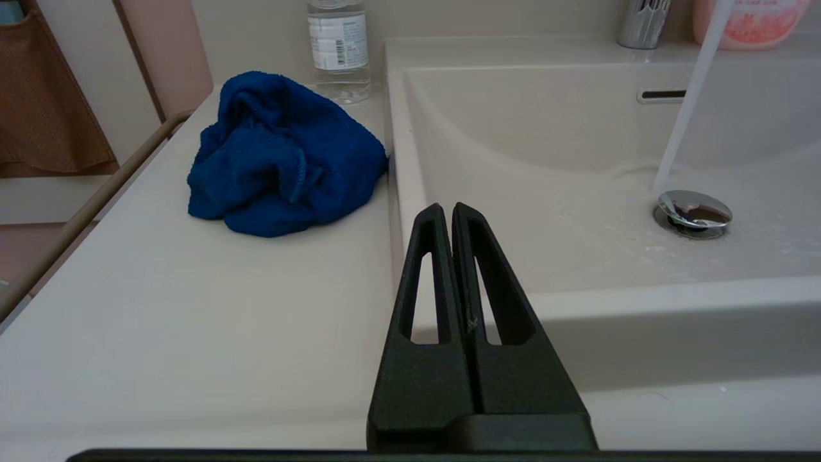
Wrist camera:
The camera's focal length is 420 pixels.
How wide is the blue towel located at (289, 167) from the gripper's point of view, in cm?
About 13.9 centimetres.
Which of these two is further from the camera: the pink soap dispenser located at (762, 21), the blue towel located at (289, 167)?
The pink soap dispenser is deeper.
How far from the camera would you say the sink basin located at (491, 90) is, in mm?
The camera is 451 millimetres from the sink basin located at (491, 90).
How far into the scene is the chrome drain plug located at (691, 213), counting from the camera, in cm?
Roughly 42.2 centimetres from the viewpoint.
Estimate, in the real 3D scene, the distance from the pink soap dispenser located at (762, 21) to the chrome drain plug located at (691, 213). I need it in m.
Best guess: 0.252 metres.
